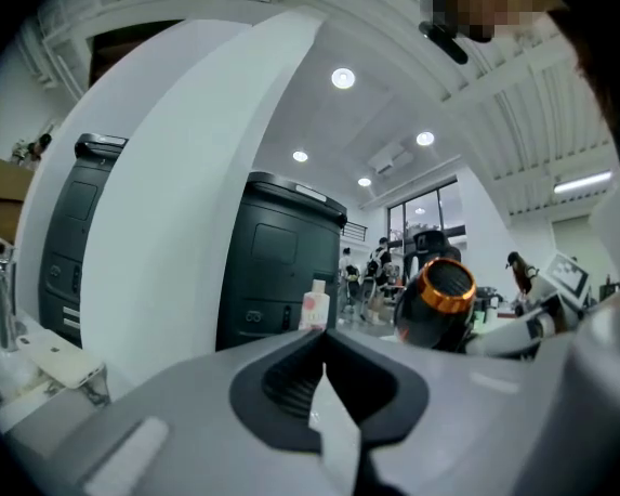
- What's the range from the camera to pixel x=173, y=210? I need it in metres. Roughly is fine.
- 0.20 m.
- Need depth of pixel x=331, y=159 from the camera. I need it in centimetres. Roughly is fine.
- 531 cm.
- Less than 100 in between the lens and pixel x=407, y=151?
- No.
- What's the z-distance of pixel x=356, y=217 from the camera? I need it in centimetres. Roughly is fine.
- 696 cm.
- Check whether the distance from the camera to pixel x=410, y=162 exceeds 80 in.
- Yes.
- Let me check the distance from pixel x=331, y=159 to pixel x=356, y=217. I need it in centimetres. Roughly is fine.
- 274 cm.
